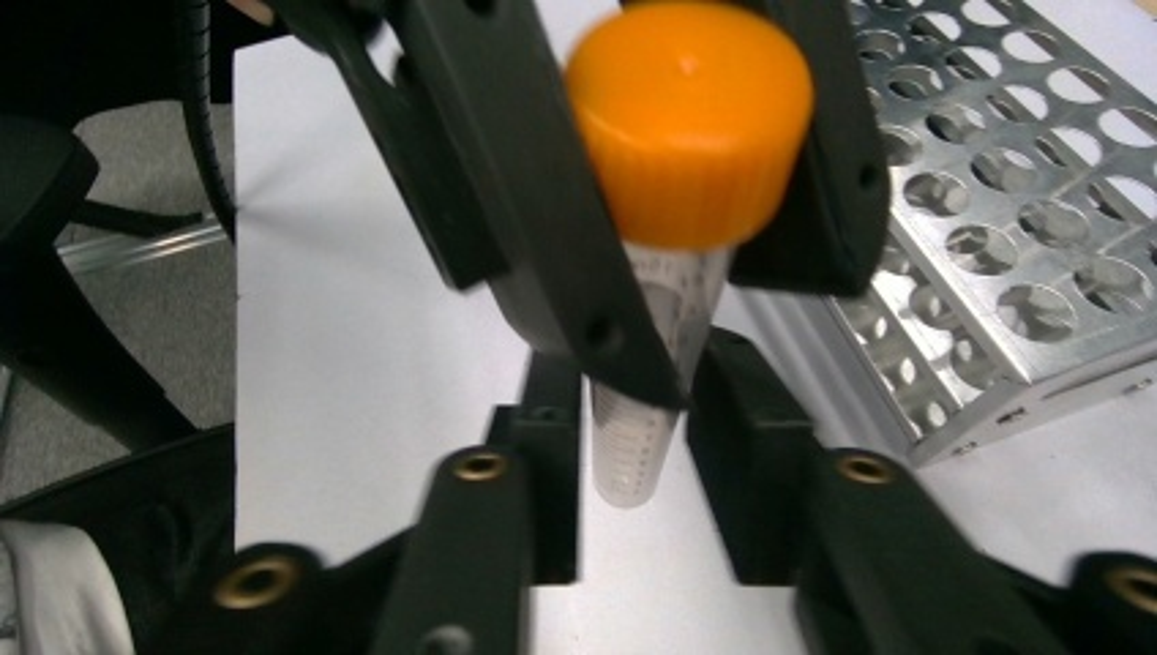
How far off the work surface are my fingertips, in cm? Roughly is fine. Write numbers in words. twelve centimetres
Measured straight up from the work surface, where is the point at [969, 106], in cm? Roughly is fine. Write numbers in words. seven centimetres
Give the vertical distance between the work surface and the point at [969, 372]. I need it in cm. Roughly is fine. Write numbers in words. five centimetres
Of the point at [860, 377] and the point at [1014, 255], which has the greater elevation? the point at [1014, 255]
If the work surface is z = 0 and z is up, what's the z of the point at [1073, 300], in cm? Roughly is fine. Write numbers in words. seven centimetres
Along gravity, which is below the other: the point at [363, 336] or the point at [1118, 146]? the point at [363, 336]
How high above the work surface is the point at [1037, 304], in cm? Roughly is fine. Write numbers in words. seven centimetres
